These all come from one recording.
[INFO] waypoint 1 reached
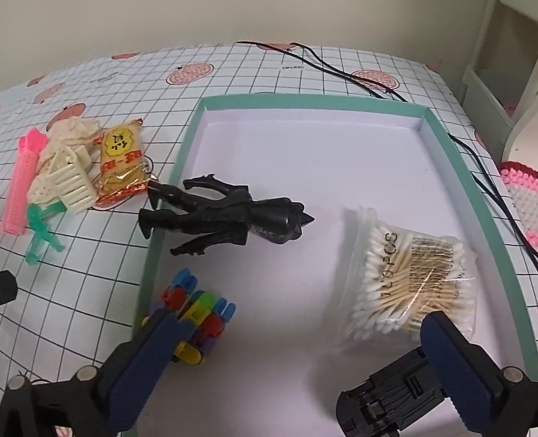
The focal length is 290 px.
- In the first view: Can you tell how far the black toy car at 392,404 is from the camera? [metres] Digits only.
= 0.102
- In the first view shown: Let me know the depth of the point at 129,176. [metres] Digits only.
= 0.217
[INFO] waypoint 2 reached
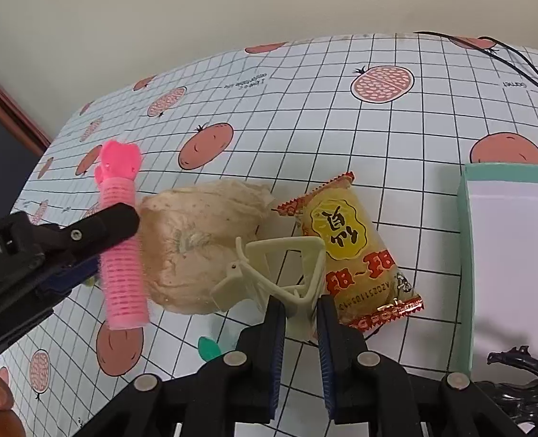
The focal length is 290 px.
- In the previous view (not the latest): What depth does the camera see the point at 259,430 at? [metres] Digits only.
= 0.125
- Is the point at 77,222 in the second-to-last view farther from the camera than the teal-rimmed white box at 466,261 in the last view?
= yep
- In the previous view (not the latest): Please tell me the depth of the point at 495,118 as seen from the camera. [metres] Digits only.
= 0.323
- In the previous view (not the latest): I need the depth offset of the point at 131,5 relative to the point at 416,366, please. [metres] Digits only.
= 0.310
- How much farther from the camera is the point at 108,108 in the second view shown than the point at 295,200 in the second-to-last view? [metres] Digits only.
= 0.336
